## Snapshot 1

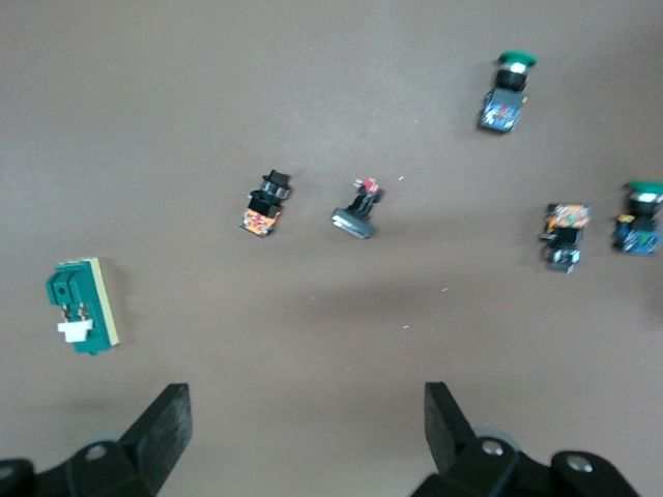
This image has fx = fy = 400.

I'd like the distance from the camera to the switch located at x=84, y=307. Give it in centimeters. 49.5 cm.
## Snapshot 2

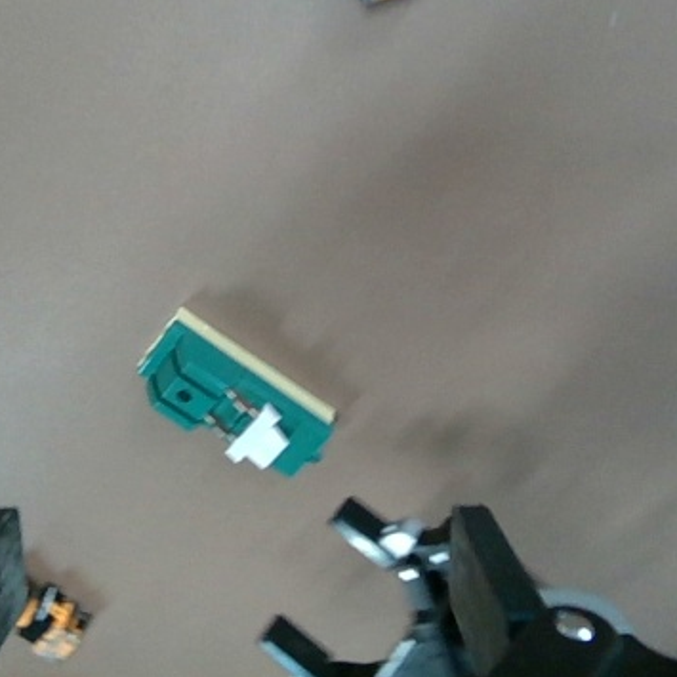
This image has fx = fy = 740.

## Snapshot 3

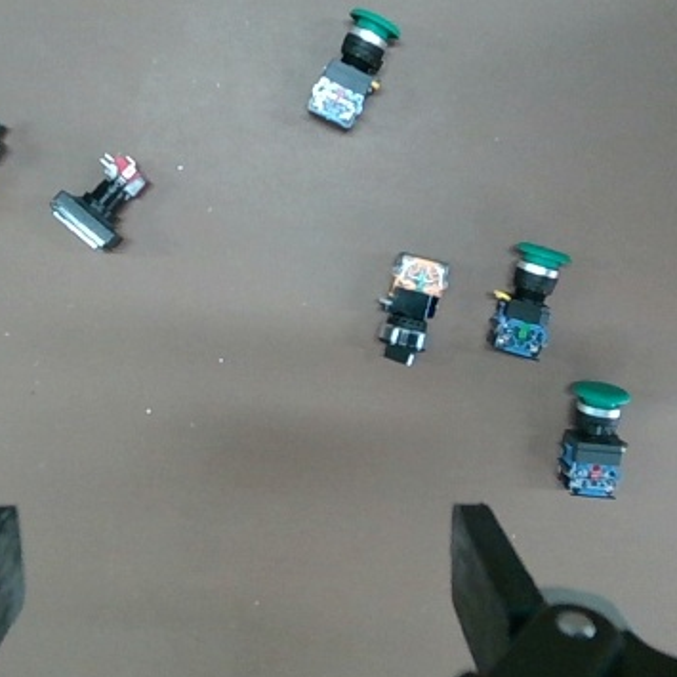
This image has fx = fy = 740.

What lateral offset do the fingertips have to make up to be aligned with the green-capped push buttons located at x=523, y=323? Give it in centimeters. Right 18.1 cm.
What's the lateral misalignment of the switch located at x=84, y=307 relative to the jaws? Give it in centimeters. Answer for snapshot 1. Left 29.7 cm.
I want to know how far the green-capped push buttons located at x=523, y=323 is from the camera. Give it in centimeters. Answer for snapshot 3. 51.5 cm.
